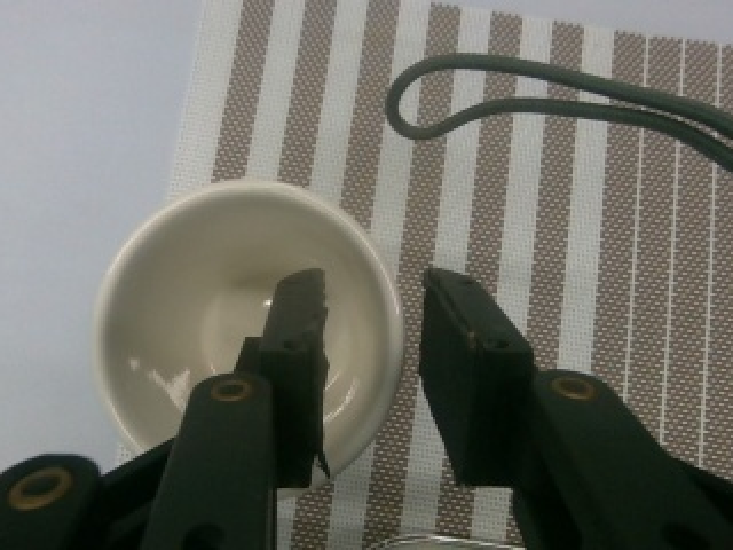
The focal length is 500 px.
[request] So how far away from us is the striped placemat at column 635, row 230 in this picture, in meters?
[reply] Approximately 0.178 meters
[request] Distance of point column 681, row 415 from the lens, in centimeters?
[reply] Approximately 17.0 centimeters
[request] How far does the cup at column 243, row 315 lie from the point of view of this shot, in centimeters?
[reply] Approximately 16.0 centimeters
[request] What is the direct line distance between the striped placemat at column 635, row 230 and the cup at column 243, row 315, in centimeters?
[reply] Approximately 13.6 centimeters
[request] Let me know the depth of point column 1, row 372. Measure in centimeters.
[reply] Approximately 15.4 centimeters
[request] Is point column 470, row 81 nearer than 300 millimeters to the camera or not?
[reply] Yes
